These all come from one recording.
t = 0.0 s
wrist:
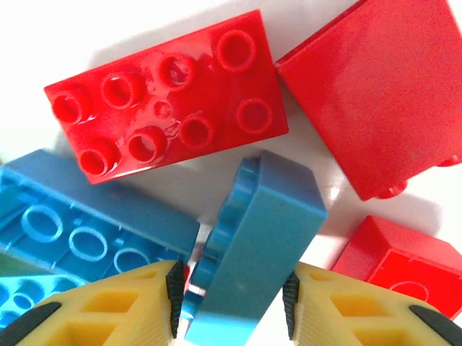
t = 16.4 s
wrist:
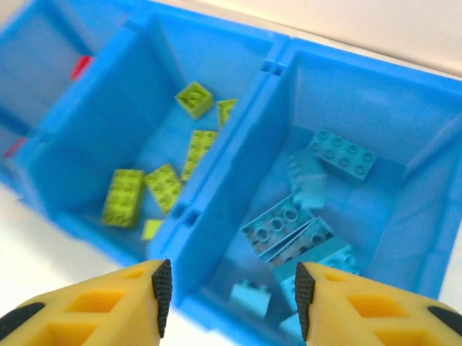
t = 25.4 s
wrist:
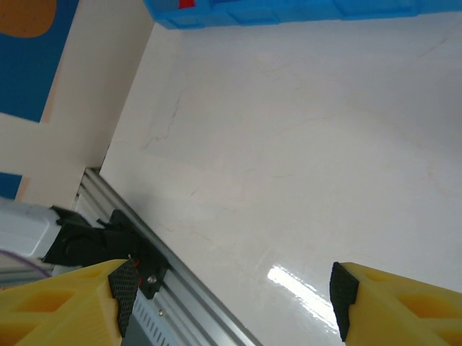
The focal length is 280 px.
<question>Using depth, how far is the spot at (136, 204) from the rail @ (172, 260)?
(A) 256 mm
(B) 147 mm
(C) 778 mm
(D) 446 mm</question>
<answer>B</answer>
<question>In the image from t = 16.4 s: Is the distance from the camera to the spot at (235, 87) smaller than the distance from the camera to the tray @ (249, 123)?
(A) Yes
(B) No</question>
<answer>B</answer>
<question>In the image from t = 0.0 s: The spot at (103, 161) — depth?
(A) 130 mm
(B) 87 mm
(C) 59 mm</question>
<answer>B</answer>
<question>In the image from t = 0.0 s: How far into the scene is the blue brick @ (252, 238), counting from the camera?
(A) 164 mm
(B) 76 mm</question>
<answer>B</answer>
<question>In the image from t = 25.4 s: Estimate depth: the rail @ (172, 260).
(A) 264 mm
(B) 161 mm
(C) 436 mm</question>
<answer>C</answer>
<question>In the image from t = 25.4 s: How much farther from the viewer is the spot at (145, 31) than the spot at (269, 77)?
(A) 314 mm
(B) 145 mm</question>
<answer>A</answer>
